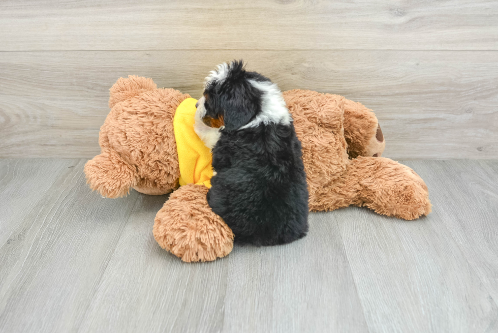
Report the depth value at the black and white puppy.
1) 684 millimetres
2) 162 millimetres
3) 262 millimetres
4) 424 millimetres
1
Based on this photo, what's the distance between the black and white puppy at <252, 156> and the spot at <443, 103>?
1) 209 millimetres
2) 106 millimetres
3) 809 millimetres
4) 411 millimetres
4
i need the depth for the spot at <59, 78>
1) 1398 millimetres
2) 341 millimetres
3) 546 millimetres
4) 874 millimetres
4
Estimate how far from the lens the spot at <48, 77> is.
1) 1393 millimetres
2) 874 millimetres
2
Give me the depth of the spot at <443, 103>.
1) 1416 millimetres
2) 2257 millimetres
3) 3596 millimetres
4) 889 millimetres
4
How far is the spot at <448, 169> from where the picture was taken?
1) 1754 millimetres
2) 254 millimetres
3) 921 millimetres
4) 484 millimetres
3
